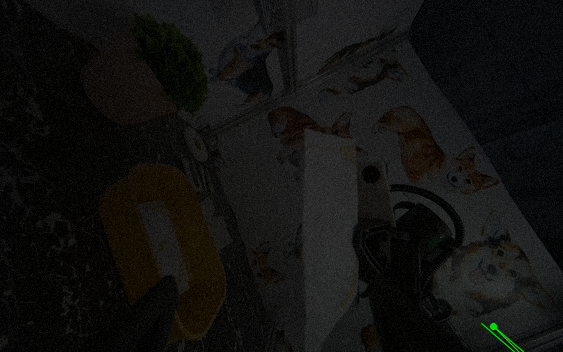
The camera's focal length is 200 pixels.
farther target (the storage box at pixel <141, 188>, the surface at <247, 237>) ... The surface at <247, 237>
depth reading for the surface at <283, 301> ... 74 cm
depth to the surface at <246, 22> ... 49 cm
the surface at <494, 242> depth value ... 71 cm
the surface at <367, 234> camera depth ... 23 cm
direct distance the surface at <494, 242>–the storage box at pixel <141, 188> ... 103 cm
